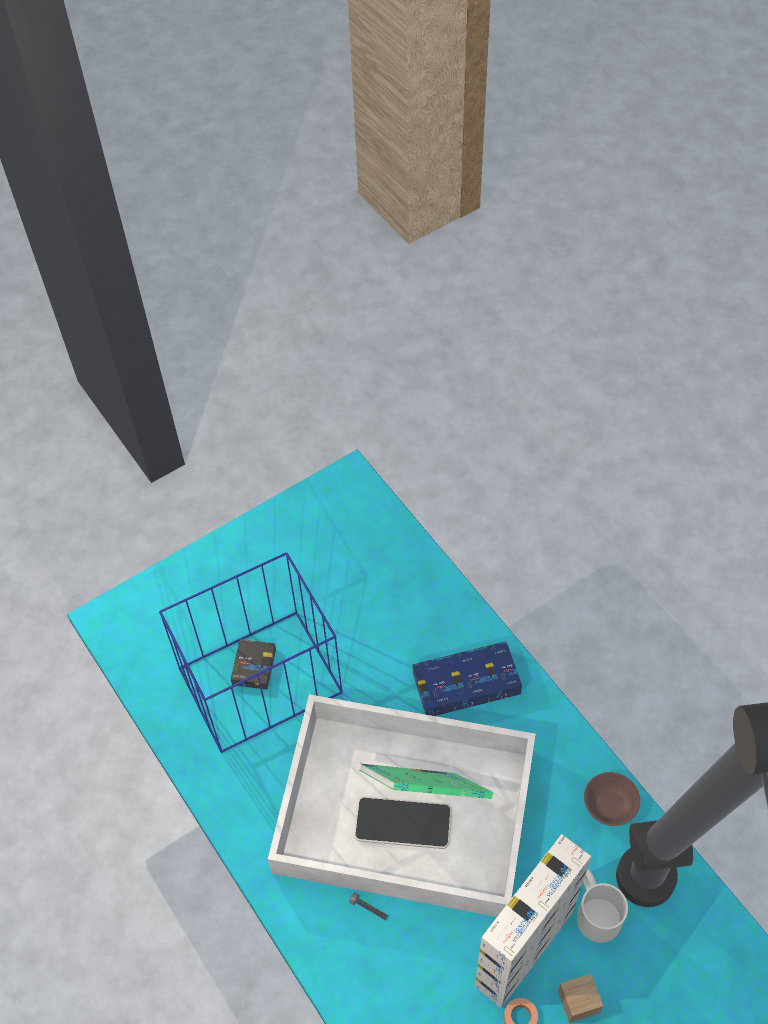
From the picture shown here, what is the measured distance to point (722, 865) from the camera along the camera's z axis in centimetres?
288.1

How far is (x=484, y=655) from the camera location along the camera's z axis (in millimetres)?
2374

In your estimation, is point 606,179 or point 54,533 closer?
point 54,533

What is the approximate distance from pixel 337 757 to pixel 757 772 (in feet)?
3.44

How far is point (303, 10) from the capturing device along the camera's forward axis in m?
4.56

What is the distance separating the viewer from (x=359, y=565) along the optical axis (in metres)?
2.53

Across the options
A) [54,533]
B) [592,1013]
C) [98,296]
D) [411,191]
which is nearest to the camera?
[592,1013]

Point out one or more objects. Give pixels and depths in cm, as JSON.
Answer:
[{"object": "box", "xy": [253, 663], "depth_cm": 239.1}]

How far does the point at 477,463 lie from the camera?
3.49 m

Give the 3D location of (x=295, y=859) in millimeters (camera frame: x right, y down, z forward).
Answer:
(-145, 568, 2139)

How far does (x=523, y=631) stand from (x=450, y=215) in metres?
1.41

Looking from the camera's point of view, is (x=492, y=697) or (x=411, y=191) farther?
(x=411, y=191)

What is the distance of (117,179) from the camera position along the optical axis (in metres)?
4.12

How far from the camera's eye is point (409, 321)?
3768mm

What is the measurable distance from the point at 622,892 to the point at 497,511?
139.6cm

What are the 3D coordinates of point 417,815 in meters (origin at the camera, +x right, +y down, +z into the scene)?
(0.057, 0.520, 2.241)

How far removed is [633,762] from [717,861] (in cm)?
28.3

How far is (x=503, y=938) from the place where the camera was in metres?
1.85
